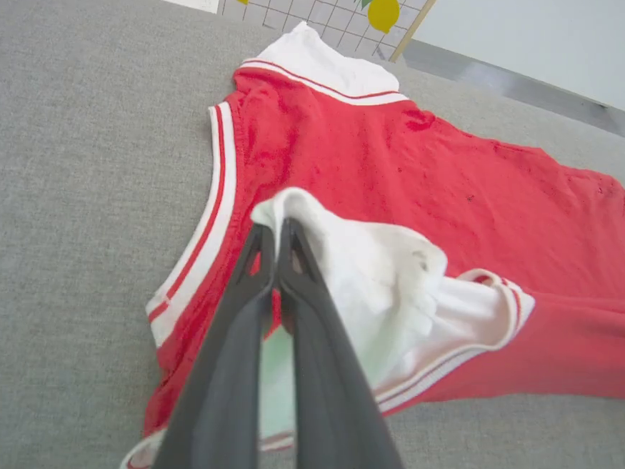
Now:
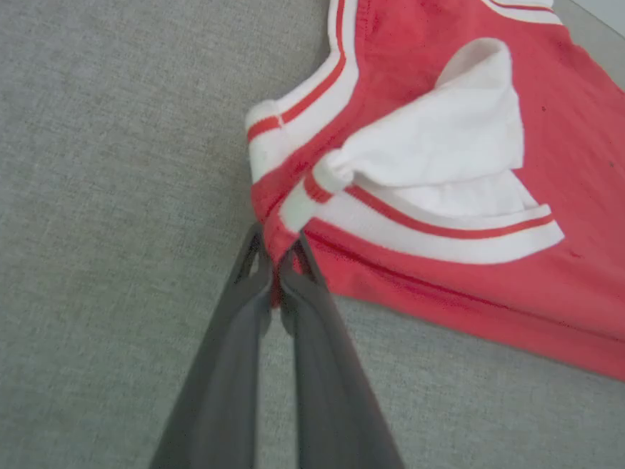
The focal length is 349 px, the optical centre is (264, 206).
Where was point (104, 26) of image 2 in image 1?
[21, 217]
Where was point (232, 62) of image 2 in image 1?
[137, 220]
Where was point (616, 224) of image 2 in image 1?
[501, 264]
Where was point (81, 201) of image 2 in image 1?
[15, 381]
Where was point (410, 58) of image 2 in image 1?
[286, 179]
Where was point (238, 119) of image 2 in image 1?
[148, 268]
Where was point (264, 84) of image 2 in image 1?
[167, 231]
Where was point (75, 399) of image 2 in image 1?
out of view
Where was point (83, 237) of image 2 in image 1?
[21, 414]
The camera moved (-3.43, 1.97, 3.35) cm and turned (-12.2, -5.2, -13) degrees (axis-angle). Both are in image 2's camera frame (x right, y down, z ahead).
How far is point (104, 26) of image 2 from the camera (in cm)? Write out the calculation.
Match in image 1: (21, 217)
Lens distortion: small
Corrected for the turn = (21, 217) rotated by (12.2, 5.2, 13) degrees = (70, 93)
Parallax in y = 93 - 26 = 67 px
Pixels from centre = 93 - 206 = -113 px
Depth = (focal length * move down - pixels from centre * move ahead) / parallax = (349 * 1.97 - (-113) * 3.35) / 67 = (687.53 - (-378.55)) / 67 = 1066.08 / 67 = 15.9 cm
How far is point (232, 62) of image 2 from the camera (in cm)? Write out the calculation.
Match in image 1: (137, 220)
Lens distortion: small
Corrected for the turn = (137, 220) rotated by (12.2, 5.2, 13) degrees = (178, 121)
Parallax in y = 121 - 62 = 59 px
Pixels from centre = 121 - 206 = -85 px
Depth = (focal length * move down - pixels from centre * move ahead) / parallax = (349 * 1.97 - (-85) * 3.35) / 59 = (687.53 - (-284.75)) / 59 = 972.28 / 59 = 16.5 cm
